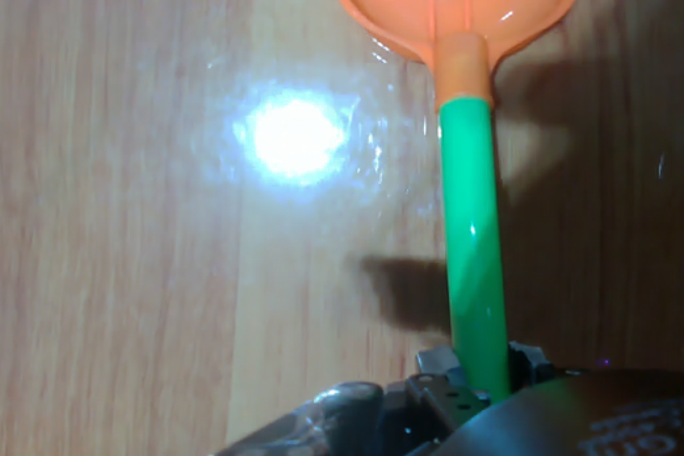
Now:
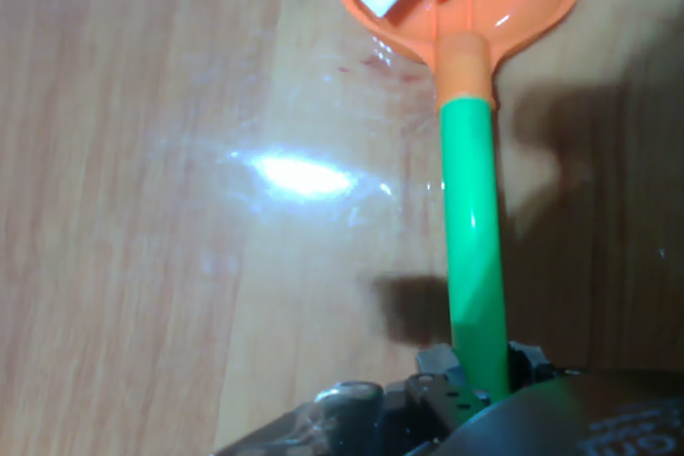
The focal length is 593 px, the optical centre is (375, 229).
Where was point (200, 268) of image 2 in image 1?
[203, 181]
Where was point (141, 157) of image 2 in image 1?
[130, 69]
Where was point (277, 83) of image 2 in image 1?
out of view
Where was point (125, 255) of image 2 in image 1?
[124, 175]
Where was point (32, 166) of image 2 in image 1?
[19, 90]
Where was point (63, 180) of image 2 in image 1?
[53, 102]
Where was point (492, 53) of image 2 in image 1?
moved
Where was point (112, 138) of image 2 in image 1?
[98, 52]
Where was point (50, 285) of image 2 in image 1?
[51, 213]
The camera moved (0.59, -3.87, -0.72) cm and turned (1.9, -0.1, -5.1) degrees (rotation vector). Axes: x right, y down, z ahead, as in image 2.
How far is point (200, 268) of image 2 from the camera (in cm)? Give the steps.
Same point in image 1: (203, 181)
Lens distortion: small
With the camera's turn undone = (203, 181) rotated by (-1.9, 0.1, 5.1) degrees = (209, 186)
Parallax in y = 186 - 268 = -82 px
Pixels from centre = 186 - 229 = -43 px
Depth = (focal length * move down - pixels from centre * move ahead) / parallax = (593 * (-3.87) - (-43) * (-0.72)) / (-82) = (-2294.91 - 30.96) / (-82) = -2325.87 / (-82) = 28.4 cm
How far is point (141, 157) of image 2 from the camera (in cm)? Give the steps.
Same point in image 1: (130, 69)
Lens distortion: small
With the camera's turn undone = (130, 69) rotated by (-1.9, 0.1, 5.1) degrees = (148, 69)
Parallax in y = 69 - 157 = -88 px
Pixels from centre = 69 - 229 = -160 px
Depth = (focal length * move down - pixels from centre * move ahead) / parallax = (593 * (-3.87) - (-160) * (-0.72)) / (-88) = (-2294.91 - 115.2) / (-88) = -2410.11 / (-88) = 27.4 cm
